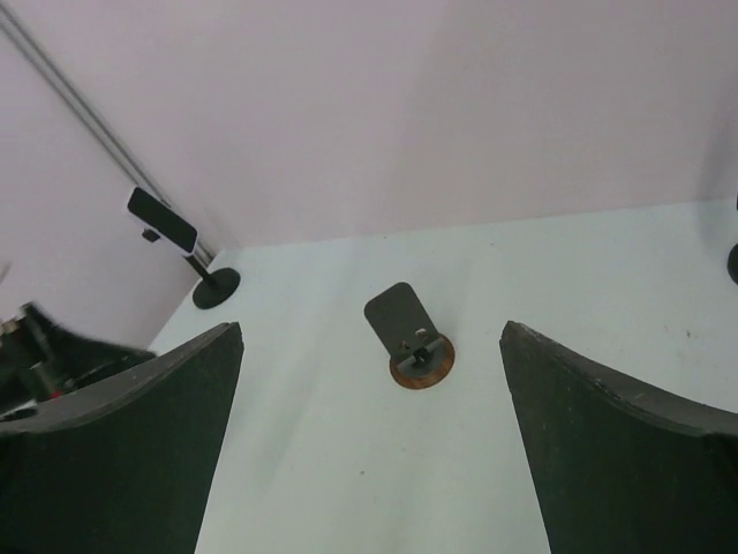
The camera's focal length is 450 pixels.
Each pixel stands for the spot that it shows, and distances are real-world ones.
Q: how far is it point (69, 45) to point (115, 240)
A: ~36.0 centimetres.
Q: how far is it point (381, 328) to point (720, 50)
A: ~49.9 centimetres.
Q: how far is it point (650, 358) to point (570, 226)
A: ~25.8 centimetres.
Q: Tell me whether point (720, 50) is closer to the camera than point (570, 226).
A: Yes.
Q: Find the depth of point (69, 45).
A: ~78.3 centimetres.
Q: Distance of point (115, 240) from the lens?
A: ~92.9 centimetres.
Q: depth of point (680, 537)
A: ~6.7 centimetres.
